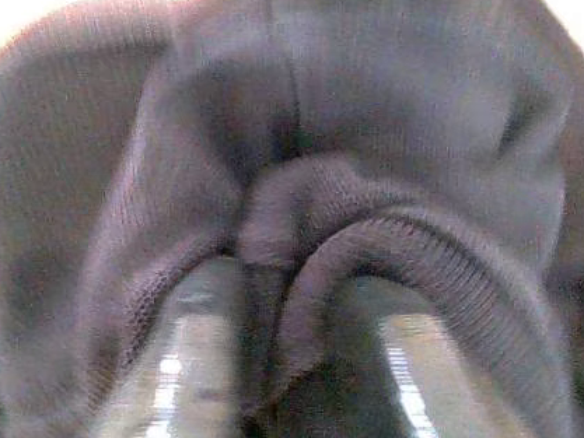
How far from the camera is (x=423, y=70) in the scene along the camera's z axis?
0.327ft

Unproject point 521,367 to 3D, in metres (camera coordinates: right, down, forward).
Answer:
(0.035, 0.023, 0.088)

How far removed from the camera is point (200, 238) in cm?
8.8

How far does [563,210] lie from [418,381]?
0.074 m

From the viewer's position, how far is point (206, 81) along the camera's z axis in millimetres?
94

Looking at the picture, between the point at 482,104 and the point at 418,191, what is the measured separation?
20 millimetres

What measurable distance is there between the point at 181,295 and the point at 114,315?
1.6 cm

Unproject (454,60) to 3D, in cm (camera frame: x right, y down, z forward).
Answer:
(2.7, -2.7, 10.1)

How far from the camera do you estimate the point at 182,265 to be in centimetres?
8.5

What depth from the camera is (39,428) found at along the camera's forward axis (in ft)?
0.319

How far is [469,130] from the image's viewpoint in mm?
102

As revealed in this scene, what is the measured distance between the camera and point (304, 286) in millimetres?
88

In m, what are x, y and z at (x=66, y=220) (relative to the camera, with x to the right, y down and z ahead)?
(-0.040, 0.000, 0.098)

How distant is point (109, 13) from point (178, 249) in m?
0.046

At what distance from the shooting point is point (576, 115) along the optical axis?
119mm

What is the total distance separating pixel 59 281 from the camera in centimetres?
9.8

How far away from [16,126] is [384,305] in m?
0.067
